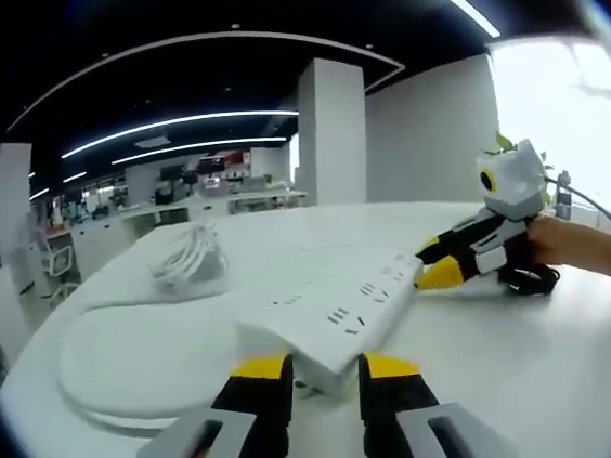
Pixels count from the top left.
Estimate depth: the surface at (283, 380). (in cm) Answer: Looks like 7.5 centimetres.
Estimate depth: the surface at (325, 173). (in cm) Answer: Looks like 284.8 centimetres.
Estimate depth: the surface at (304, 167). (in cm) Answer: Looks like 308.1 centimetres.
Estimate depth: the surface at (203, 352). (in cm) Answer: Looks like 14.9 centimetres.
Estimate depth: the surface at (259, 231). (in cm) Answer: Looks like 57.5 centimetres.
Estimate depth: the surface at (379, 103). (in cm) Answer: Looks like 320.4 centimetres.
